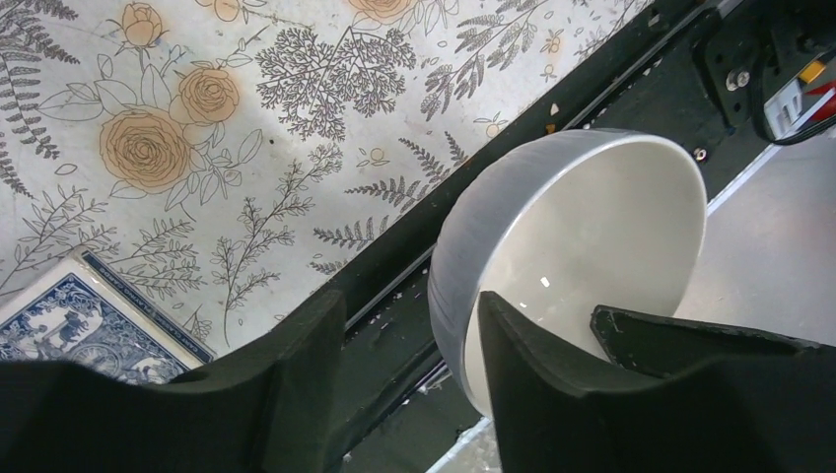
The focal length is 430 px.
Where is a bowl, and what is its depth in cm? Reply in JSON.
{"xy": [582, 227], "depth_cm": 19.7}
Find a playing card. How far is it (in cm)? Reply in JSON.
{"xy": [68, 315], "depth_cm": 19.9}
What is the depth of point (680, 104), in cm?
29.3
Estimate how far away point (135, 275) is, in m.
0.22
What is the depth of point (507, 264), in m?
0.20
